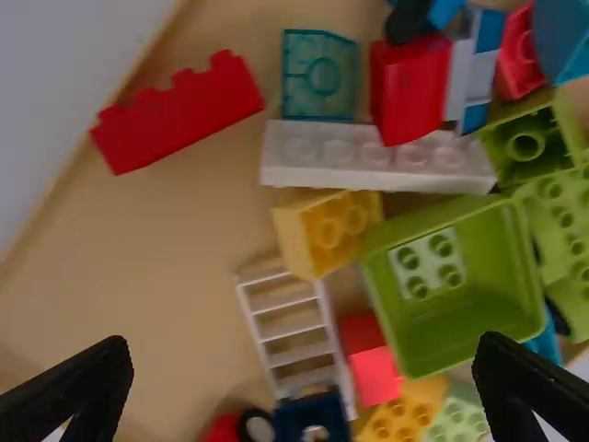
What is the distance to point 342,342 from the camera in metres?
0.183

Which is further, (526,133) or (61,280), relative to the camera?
(61,280)

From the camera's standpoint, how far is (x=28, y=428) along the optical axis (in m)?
0.061

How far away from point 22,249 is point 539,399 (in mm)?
218

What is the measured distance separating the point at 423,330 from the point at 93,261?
167 mm

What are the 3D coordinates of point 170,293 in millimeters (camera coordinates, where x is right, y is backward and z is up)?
(-70, -189, -36)

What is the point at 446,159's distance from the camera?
0.151 m

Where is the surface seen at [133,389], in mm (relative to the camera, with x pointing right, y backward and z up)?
(-97, -204, -94)

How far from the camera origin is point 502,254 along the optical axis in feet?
0.492

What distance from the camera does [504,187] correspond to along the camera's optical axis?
16.5 cm

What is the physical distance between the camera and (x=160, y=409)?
209mm

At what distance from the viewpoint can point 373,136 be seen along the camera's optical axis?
0.153 metres

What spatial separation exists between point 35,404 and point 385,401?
0.152 meters

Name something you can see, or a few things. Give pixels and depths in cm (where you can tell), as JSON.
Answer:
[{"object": "long white brick", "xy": [377, 158], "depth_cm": 14.8}, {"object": "clear teal brick", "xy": [319, 76]}, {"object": "green box-shaped block", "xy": [459, 284], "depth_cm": 16.7}, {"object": "red toothed brick", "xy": [179, 115], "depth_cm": 13.4}, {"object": "yellow brick", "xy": [321, 234], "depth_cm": 15.1}]

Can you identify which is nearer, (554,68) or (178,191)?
(554,68)

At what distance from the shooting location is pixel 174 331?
19.5cm

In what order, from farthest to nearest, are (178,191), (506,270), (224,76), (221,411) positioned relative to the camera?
(221,411) > (178,191) > (506,270) > (224,76)

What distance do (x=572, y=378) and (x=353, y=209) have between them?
0.103 metres
